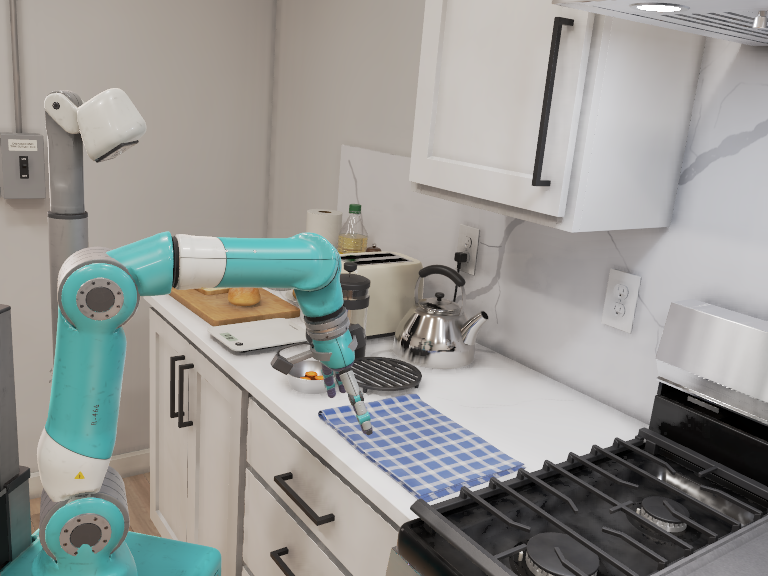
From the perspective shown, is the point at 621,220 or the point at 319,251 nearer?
the point at 319,251

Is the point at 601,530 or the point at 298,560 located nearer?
the point at 601,530

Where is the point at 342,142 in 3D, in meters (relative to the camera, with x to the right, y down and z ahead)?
(-0.136, -0.477, 2.341)

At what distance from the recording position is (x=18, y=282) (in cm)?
237.7

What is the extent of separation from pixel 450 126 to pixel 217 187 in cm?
147.4

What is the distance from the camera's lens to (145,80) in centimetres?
243.9

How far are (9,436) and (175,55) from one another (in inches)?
70.21

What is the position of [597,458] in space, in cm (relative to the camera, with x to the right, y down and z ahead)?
(37.3, 29.8, 124.6)

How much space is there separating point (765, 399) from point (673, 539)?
31.3 centimetres

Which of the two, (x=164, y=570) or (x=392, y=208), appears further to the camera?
(x=392, y=208)

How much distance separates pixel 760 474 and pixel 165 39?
2192 millimetres

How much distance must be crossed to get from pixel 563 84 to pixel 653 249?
1.377 feet

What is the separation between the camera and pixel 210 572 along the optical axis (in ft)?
3.537

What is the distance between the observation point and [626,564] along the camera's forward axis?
3.369 feet

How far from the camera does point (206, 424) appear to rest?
69.89 inches

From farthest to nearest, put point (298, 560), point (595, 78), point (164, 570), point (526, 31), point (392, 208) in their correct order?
point (392, 208) → point (298, 560) → point (526, 31) → point (595, 78) → point (164, 570)

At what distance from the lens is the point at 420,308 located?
168.4cm

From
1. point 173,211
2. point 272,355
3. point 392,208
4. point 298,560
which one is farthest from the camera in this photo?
point 173,211

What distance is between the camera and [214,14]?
251.3 cm

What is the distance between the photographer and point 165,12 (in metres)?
2.418

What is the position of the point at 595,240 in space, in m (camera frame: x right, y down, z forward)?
(0.450, -0.101, 1.518)

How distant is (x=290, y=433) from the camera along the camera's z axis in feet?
4.531

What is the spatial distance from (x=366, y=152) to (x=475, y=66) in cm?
87.4
